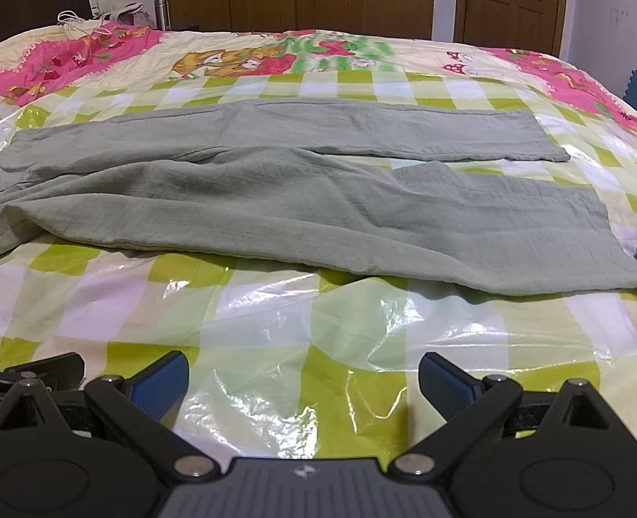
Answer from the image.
[request] Compare the depth of the spot at column 296, row 345 and the spot at column 422, row 303; which is closer to the camera?
1) the spot at column 296, row 345
2) the spot at column 422, row 303
[reply] 1
[request] What's the camera depth reading for the spot at column 146, row 135?
1) 15.8 inches
2) 8.3 inches
[reply] 1
[request] What's the distance to the spot at column 274, row 67 from the camera position?
1) 53.6 inches
2) 24.7 inches
[reply] 2
[request] Give the depth of the spot at column 5, row 131 relative to the camera.
1) 17.6 inches
2) 10.4 inches
3) 29.8 inches
4) 50.4 inches
[reply] 1
[request] Of the spot at column 276, row 124 and the spot at column 358, row 276, which is a longer way from the camera?
1) the spot at column 358, row 276
2) the spot at column 276, row 124
[reply] 2
